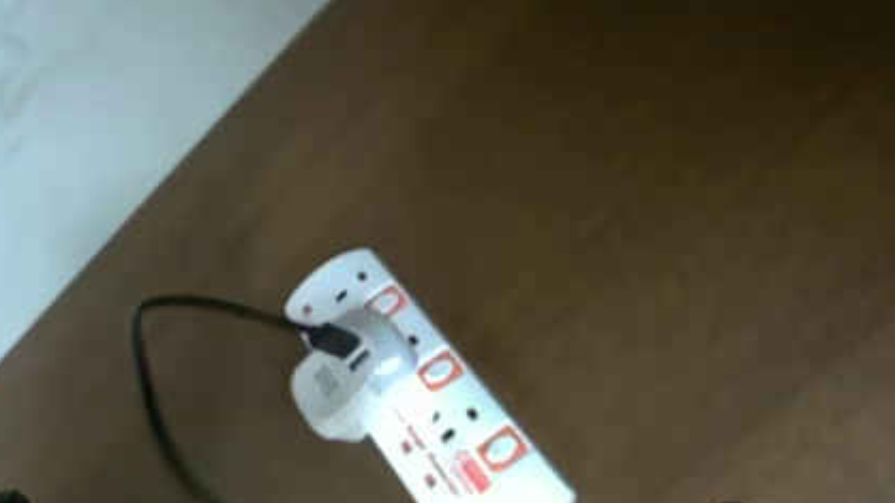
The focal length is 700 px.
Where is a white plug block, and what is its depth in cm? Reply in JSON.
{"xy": [493, 495], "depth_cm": 34.4}
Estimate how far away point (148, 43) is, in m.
0.482
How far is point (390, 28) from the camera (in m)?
0.505
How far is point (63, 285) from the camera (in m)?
0.580
